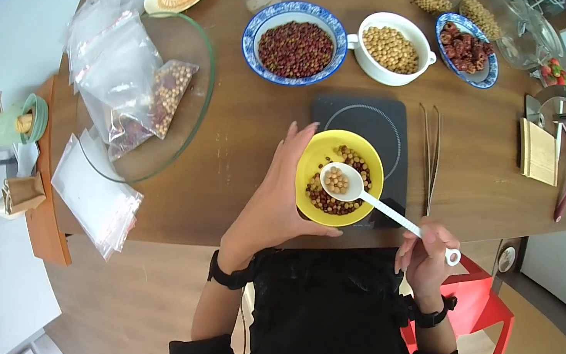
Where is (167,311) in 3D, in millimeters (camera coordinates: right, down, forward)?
(-684, 774, 1112)

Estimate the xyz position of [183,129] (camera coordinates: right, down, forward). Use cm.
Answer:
(-15.6, -7.8, 34.7)

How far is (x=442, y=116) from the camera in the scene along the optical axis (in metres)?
0.32

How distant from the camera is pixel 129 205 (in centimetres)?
35.7

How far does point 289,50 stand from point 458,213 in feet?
1.19

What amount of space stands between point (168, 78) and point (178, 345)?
1.382ft

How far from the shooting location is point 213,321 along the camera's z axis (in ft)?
0.99

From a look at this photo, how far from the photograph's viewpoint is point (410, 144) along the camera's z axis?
0.34 metres

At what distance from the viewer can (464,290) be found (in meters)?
0.61

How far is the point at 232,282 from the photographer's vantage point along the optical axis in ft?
0.95

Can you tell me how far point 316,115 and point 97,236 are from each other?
17.77 inches

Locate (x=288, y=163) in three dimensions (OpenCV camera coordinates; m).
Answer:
(0.006, -0.015, 0.263)

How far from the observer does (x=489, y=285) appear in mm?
612

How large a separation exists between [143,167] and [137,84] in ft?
0.46

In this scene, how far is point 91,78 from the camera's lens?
0.27m

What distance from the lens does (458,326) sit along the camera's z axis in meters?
0.65
